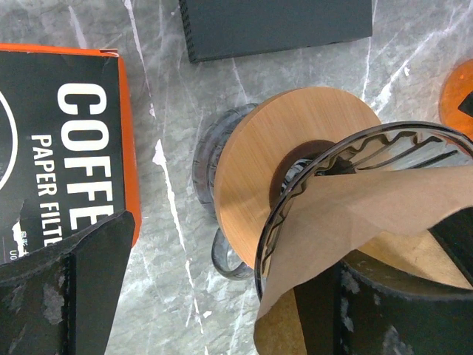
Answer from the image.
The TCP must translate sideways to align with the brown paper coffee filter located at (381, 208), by 53 millimeters to the right.
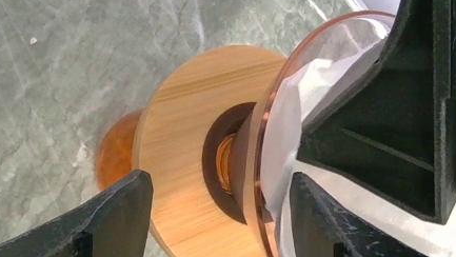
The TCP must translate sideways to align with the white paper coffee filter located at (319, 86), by 31 millimeters to the right.
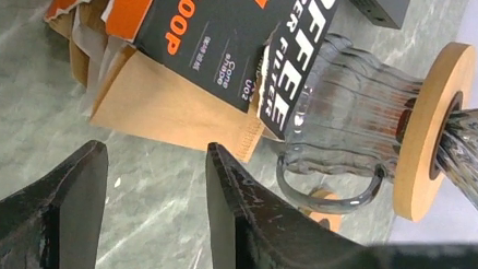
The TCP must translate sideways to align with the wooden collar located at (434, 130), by 159 millimeters to the right.
